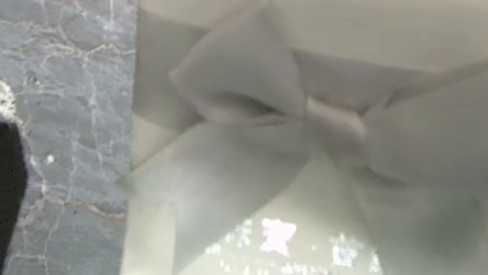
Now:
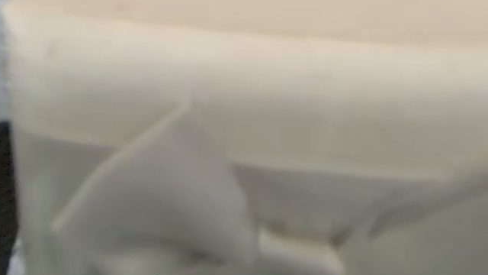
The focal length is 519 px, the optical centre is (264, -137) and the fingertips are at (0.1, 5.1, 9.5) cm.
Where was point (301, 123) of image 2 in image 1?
[341, 24]
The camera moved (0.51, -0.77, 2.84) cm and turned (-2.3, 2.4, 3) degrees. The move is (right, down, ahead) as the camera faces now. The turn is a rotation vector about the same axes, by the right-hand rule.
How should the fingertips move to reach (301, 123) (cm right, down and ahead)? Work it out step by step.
Same point in image 1: (341, 24)
Lens distortion: small
Without the rotation = (341, 24) rotated by (2.3, -2.4, -3) degrees = (326, -3)
Parallax in y = -3 - 123 = -126 px
Pixels from centre = -3 - (-137) = 134 px
Depth = (focal length * move down - pixels from centre * move ahead) / parallax = (519 * (-0.77) - 134 * 2.84) / (-126) = (-399.63 - 380.56) / (-126) = -780.19 / (-126) = 6.2 cm
Right of the camera: about 0.4 cm
Down from the camera: about 2.9 cm
From the fingertips = (right, down, depth) - fingertips = (0.4, 2.9, 6.2) - (0.1, 5.1, 9.5) = (0.3, -2.2, -3.3) cm
Between the fingers? no
